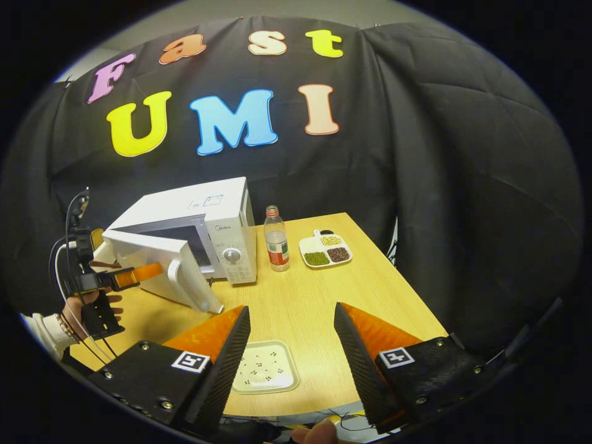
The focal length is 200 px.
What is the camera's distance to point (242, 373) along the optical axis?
0.902ft

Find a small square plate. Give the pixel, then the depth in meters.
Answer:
(263, 368), 0.290 meters

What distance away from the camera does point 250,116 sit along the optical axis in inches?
25.55

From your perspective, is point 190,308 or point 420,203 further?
point 420,203

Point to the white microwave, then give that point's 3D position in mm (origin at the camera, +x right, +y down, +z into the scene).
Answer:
[201,213], at (-220, -25, 423)

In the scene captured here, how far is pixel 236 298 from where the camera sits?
474mm

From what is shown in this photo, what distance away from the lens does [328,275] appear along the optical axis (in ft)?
1.746

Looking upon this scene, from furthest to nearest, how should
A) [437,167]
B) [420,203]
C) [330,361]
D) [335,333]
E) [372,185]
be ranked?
[372,185]
[420,203]
[437,167]
[335,333]
[330,361]

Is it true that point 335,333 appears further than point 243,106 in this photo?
No

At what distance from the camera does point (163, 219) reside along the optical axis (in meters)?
0.405

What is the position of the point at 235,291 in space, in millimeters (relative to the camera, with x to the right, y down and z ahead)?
(-166, 218, 499)

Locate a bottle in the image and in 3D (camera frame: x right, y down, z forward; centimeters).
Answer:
[276,239], at (-5.0, 5.2, 50.7)

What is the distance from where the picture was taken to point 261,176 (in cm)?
76.1

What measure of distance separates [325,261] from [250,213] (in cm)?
29.5

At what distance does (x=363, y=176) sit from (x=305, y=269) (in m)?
0.570

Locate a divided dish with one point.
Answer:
(324, 250)

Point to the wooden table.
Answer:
(324, 296)

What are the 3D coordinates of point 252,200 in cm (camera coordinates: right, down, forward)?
(-17.8, -10.0, 79.5)

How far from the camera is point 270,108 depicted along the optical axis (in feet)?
2.143

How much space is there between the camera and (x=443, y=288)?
0.642 m

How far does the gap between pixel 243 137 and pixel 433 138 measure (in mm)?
751

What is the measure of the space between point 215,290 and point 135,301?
28.9 centimetres
